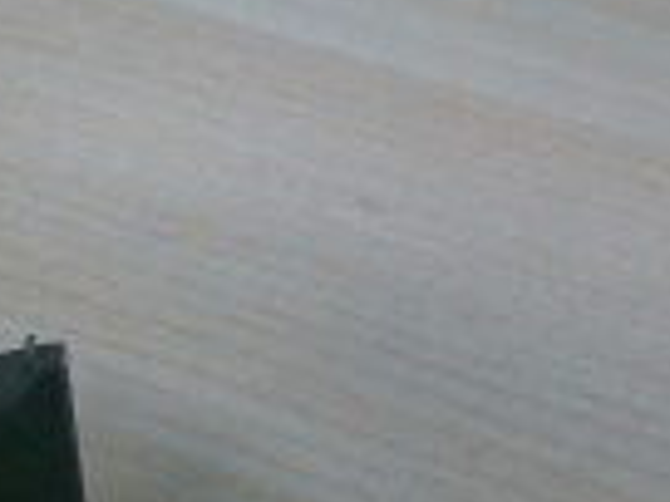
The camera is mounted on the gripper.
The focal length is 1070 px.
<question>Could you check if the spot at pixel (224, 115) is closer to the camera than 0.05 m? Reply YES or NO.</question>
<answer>NO</answer>
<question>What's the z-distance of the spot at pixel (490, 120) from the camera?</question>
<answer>0.122 m</answer>
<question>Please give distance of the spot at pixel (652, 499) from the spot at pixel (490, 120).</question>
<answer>0.047 m</answer>
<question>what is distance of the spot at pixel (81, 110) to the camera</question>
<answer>0.129 m</answer>
